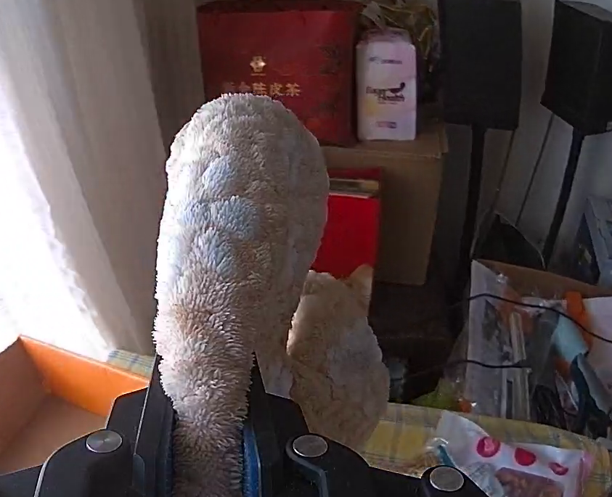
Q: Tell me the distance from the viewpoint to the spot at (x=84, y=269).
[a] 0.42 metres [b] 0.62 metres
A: a
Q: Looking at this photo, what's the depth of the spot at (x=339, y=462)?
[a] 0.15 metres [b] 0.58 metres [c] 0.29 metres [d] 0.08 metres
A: d
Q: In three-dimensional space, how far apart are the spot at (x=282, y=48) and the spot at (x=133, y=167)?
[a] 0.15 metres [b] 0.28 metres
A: b
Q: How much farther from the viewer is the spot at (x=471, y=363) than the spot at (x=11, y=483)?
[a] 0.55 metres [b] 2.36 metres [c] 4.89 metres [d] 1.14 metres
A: a
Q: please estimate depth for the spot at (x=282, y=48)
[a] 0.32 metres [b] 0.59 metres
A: b
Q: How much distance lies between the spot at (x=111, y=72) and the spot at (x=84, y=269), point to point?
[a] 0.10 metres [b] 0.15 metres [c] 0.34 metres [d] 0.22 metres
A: d
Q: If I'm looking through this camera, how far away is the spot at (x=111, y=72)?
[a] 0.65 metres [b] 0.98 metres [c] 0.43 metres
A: c
